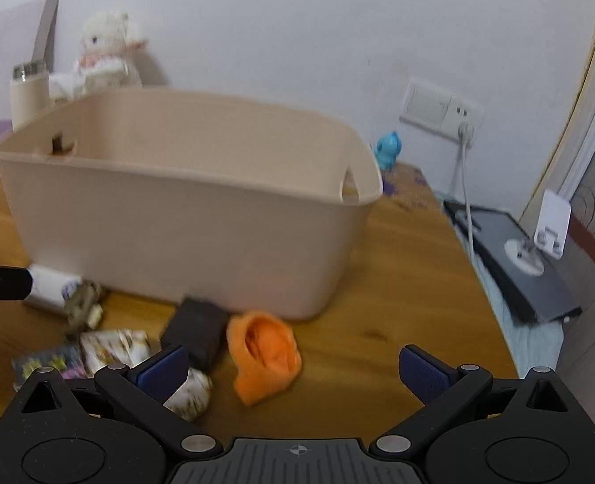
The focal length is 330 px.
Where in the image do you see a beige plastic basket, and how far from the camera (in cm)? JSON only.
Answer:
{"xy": [185, 221], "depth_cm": 18.1}

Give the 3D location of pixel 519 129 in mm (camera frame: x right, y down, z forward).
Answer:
(486, -260, 582)

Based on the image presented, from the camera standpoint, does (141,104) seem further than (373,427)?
Yes

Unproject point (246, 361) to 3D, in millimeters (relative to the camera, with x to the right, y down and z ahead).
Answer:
(-31, 71, 189)

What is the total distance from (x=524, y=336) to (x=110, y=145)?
26.68 inches

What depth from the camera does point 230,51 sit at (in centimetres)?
54.9

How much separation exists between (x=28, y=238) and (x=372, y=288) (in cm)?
31.3

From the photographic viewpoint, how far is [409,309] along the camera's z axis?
30.0cm

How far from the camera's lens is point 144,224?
18.2cm

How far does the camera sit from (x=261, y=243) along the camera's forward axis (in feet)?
0.629

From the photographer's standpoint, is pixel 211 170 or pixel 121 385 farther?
pixel 211 170

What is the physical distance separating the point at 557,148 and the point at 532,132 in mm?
93

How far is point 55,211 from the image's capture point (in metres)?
0.178

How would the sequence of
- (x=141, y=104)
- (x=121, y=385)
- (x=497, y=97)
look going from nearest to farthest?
1. (x=121, y=385)
2. (x=141, y=104)
3. (x=497, y=97)

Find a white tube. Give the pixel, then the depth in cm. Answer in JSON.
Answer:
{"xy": [50, 286], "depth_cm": 20.5}

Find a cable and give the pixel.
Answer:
(464, 181)

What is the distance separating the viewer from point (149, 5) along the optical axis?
481mm

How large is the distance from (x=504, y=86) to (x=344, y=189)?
520 millimetres

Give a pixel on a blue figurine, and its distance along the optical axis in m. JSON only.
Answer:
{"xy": [389, 150], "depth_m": 0.566}

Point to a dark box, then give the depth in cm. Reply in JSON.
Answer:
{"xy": [196, 330], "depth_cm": 19.4}

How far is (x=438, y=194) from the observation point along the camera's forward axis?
678 millimetres

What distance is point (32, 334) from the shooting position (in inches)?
7.24
